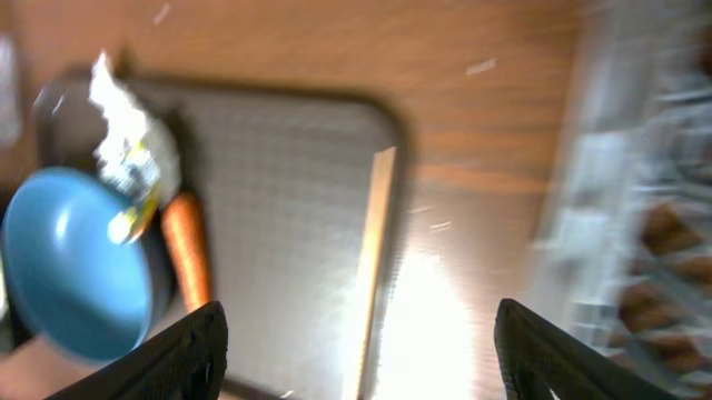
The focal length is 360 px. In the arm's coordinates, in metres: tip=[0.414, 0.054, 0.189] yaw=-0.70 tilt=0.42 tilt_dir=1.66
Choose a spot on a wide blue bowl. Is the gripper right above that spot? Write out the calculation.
Wide blue bowl: pixel (87, 283)
Spot straight below the gripper: (431, 210)
Error right in the picture ≈ -0.386 m
Error up in the picture ≈ -0.107 m
Picture right, in the arm's axes = (cos(yaw), sin(yaw)) = (cos(-0.70), sin(-0.70)) = (0.765, -0.644)
Picture up, in the arm's axes = (-sin(yaw), cos(yaw)) = (0.644, 0.765)
Move = error right × picture right + error up × picture up = -0.386 × (0.765, -0.644) + (-0.107) × (0.644, 0.765) = (-0.364, 0.167) m
Goal = tip + move = (0.414, 0.054) + (-0.364, 0.167) = (0.050, 0.221) m
Length of the move = √((-0.364)² + 0.167²) = 0.400 m
Lined up (within 0.02 m)? 0.400 ≥ 0.02, so no
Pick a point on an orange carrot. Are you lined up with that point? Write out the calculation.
Orange carrot: pixel (181, 221)
Spot straight below the gripper: (431, 210)
Error right in the picture ≈ -0.221 m
Error up in the picture ≈ -0.019 m
Picture right, in the arm's axes = (cos(yaw), sin(yaw)) = (cos(-0.70), sin(-0.70)) = (0.765, -0.644)
Picture up, in the arm's axes = (-sin(yaw), cos(yaw)) = (0.644, 0.765)
Move = error right × picture right + error up × picture up = -0.221 × (0.765, -0.644) + (-0.019) × (0.644, 0.765) = (-0.181, 0.128) m
Goal = tip + move = (0.414, 0.054) + (-0.181, 0.128) = (0.233, 0.182) m
Length of the move = √((-0.181)² + 0.128²) = 0.222 m
Lined up (within 0.02 m)? 0.222 ≥ 0.02, so no
